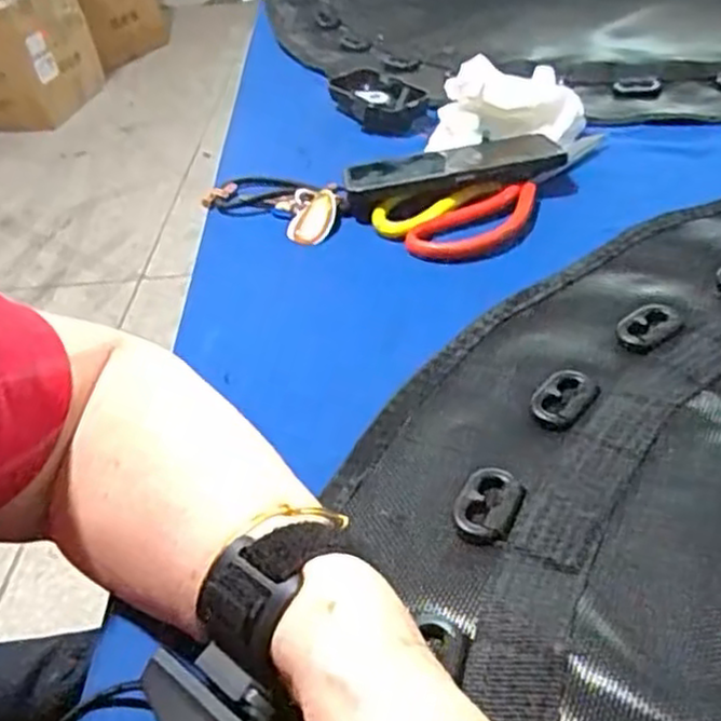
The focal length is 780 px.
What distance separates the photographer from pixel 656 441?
0.379 m

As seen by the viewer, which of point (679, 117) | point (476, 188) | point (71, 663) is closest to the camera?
point (71, 663)

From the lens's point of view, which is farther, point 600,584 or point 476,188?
point 476,188

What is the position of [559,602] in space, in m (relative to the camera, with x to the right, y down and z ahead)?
(0.082, 0.099, 0.320)

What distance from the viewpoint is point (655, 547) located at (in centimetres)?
33.5

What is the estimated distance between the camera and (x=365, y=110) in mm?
689

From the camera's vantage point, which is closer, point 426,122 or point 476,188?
point 476,188

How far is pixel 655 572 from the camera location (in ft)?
1.068

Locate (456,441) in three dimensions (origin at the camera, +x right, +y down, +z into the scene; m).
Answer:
(0.049, 0.041, 0.395)

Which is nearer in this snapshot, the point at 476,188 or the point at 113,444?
the point at 113,444

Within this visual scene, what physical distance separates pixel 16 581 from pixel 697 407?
118.8 centimetres

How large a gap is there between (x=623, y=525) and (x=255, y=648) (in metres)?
0.178

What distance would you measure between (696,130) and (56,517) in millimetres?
557

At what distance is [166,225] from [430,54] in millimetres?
1536

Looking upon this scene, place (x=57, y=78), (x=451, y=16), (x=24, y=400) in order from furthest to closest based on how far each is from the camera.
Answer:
(x=57, y=78) > (x=451, y=16) > (x=24, y=400)

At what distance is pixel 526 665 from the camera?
0.985ft

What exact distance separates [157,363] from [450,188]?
0.293 meters

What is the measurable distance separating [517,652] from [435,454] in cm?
11.0

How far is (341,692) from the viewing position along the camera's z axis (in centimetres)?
21.8

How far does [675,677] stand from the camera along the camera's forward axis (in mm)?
289

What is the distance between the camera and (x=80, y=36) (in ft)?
8.583

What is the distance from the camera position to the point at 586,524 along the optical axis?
1.144 feet

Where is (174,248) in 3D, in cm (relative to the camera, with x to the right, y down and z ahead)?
(-53.3, -32.0, 222.2)
